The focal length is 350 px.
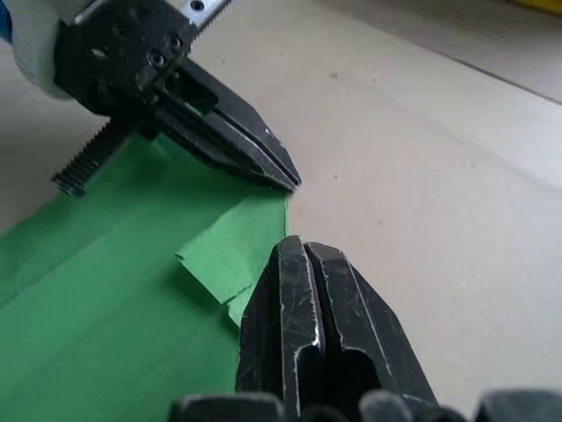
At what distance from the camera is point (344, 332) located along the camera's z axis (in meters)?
0.06

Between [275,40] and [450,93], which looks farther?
[275,40]

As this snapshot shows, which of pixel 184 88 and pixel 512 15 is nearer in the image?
pixel 184 88

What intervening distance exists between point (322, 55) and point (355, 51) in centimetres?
2.0

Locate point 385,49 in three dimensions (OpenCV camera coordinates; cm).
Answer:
(6.3, -9.7, 21.0)

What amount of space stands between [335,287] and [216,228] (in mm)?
87

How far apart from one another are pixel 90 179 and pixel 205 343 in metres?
0.09

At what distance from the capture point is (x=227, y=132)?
5.76 inches

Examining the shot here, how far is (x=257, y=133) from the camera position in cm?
15.0

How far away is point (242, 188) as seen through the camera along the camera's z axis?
16.5 centimetres

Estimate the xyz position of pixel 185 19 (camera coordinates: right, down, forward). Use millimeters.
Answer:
(-38, -75, 136)

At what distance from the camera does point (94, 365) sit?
0.429 feet

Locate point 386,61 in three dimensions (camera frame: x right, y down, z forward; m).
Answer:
(0.063, -0.088, 0.204)

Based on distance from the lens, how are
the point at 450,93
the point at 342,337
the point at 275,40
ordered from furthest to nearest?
the point at 275,40 > the point at 450,93 > the point at 342,337

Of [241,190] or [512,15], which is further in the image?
[512,15]

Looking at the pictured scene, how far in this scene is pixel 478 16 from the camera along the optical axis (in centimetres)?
21.7

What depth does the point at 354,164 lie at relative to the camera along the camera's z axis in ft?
0.54

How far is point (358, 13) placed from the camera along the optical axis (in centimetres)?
23.3

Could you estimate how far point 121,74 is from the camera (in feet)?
0.43

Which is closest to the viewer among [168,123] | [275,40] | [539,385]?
[539,385]

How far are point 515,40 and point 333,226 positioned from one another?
0.550 ft

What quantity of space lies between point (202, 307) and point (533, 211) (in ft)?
0.46

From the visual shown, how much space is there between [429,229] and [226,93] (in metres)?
0.10
